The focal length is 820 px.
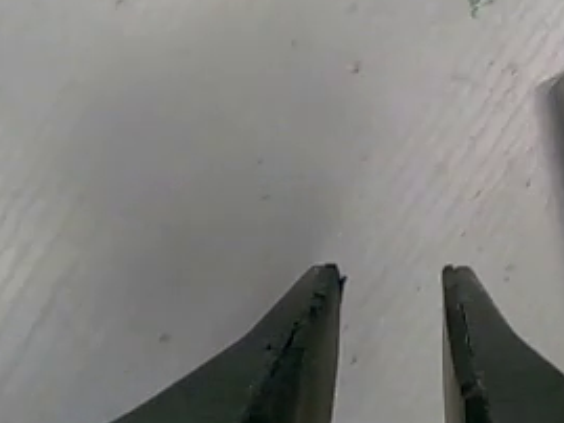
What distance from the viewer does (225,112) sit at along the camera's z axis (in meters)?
0.189

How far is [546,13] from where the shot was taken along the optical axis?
7.45 inches

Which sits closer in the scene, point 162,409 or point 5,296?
point 162,409

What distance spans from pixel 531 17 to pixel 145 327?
0.116 m

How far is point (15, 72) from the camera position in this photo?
185 mm

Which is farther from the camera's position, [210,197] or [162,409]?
[210,197]

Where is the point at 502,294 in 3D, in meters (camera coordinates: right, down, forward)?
(0.055, 0.021, 0.203)

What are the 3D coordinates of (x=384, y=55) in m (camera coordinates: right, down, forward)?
(0.024, -0.037, 0.189)

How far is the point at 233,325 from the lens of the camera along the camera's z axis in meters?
0.199

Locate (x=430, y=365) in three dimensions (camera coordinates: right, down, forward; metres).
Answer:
(0.037, 0.038, 0.205)

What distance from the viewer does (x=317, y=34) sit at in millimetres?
187

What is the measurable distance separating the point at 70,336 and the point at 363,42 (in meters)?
0.093

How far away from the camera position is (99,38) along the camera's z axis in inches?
7.25

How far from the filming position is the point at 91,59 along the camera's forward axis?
185 mm

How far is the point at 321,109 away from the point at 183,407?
112 mm

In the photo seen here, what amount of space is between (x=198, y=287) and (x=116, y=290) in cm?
1.8

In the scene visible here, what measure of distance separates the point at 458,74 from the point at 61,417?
12.0cm

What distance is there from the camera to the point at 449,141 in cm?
19.4

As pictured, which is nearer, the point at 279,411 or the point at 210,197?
the point at 279,411

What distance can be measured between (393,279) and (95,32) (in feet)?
0.290

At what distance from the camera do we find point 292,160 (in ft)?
0.631
